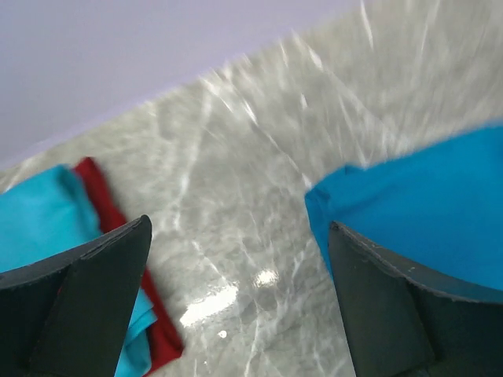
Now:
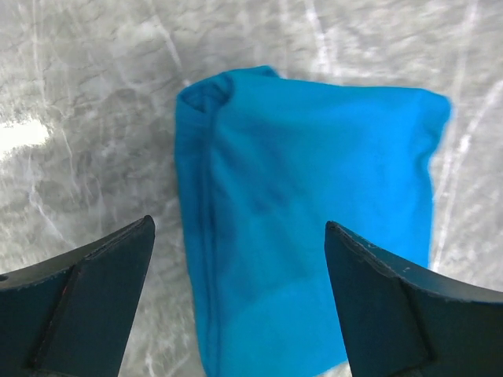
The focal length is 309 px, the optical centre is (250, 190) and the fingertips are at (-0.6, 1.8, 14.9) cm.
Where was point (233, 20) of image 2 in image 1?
[322, 140]
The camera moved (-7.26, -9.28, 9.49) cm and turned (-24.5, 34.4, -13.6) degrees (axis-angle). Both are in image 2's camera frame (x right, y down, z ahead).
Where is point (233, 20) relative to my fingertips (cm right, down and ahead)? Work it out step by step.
In image 1: (322, 140)
Lens distortion: small
Without the rotation = (322, 140) rotated by (24.5, -34.4, 13.6) degrees = (156, -25)
Shift in x = 156 − 233 = -77 px
Pixels from centre = 156 − 250 = -94 px
Depth = (focal length × move right − pixels from centre × move ahead) / shift = (309 × (-7.26) − (-94) × 9.49) / (-77) = (-2243.34 − (-892.06)) / (-77) = -1351.28 / (-77) = 17.5 cm
Right of the camera = (x − centre x) × depth / focal length = (233 − 250) × 17.5 / 309 = -1.0 cm
Down from the camera = (y − centre y) × depth / focal length = (20 − 190) × 17.5 / 309 = -9.6 cm
From the fingertips = (right, down, depth) − fingertips = (-1.0, -9.6, 17.5) − (-0.6, 1.8, 14.9) = (-0.4, -11.4, 2.6) cm
Is that point where the fingertips would close? no
